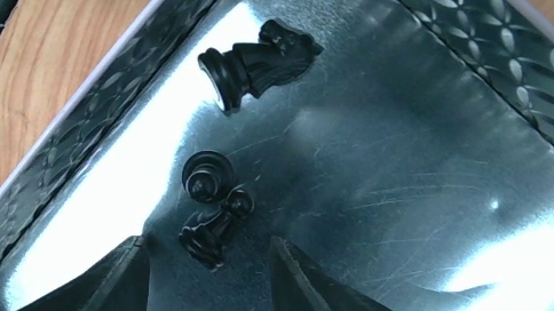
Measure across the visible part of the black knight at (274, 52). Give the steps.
Real size ≈ 3.1 cm
Edge pixels: (213, 84), (308, 35)
Apparent size = √((308 - 213)² + (84 - 35)²) = 107 px
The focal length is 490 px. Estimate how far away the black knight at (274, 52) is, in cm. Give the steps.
Depth = focal length × real size / apparent size = 490 × 3.1 / 107 = 14.2 cm
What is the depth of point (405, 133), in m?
0.143
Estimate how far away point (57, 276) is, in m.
0.163
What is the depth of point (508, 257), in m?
0.146
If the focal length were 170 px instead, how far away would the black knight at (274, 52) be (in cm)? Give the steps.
Depth = focal length × real size / apparent size = 170 × 3.1 / 107 = 4.9 cm
